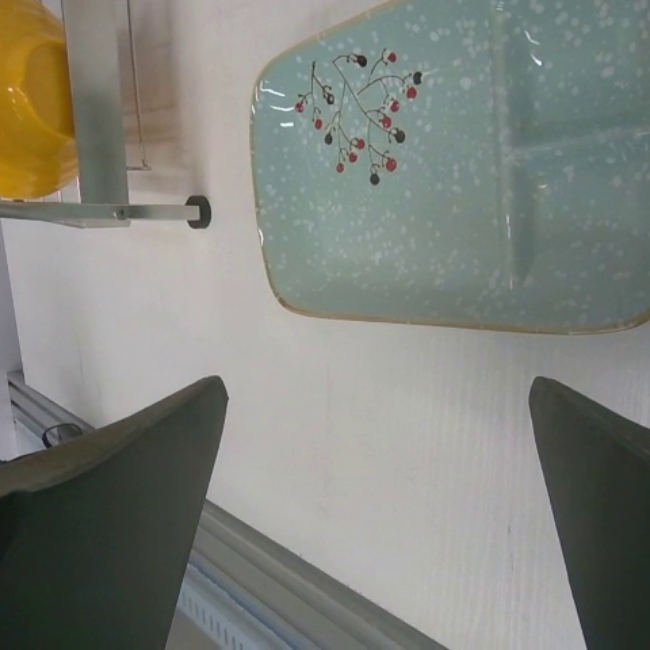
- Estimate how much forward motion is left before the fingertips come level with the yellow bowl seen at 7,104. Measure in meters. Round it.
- The yellow bowl seen at 7,104 is 0.20 m ahead.
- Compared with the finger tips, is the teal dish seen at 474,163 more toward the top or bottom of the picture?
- The teal dish seen at 474,163 is closer to the top edge than the finger tips.
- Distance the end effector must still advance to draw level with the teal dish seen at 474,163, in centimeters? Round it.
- Estimated 12 cm.
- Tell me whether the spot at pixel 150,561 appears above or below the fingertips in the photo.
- In the photo, the spot at pixel 150,561 is below the fingertips.
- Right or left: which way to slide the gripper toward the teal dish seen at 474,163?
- Right, that's it.
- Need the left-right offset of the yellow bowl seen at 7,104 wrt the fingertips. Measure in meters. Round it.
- Just about 0.20 m to the left.
